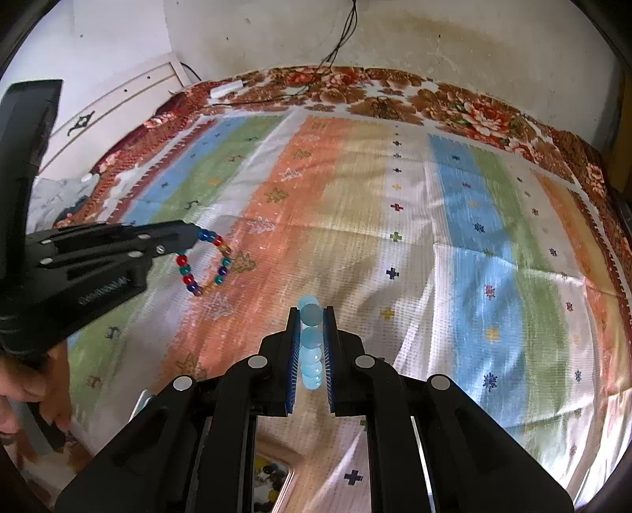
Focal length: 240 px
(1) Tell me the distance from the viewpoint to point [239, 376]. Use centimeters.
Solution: It's 6.9 cm away.
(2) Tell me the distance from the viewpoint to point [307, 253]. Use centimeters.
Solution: It's 31.0 cm away.
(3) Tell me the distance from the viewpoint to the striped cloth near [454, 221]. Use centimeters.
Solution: It's 32.6 cm away.
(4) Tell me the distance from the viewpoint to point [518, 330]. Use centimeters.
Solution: It's 21.7 cm away.
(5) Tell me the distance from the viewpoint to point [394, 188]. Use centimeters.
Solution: It's 37.7 cm away.
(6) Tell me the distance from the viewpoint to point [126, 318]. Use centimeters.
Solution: It's 24.8 cm away.
